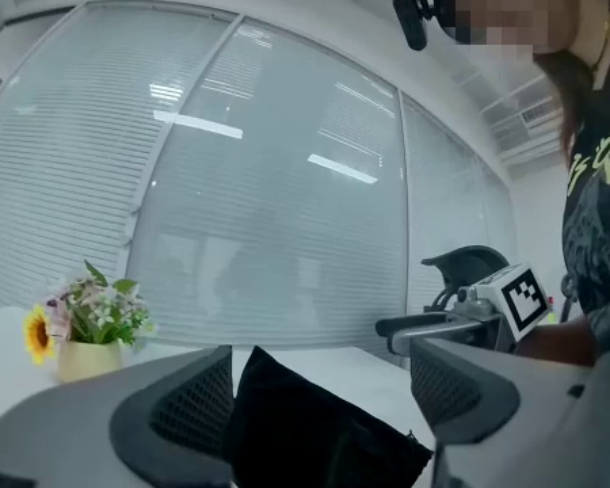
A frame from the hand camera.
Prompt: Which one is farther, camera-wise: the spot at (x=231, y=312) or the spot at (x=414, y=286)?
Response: spot at (x=414, y=286)

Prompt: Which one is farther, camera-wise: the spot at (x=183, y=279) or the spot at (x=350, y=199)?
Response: spot at (x=350, y=199)

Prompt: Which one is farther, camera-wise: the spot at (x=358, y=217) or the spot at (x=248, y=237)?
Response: spot at (x=358, y=217)

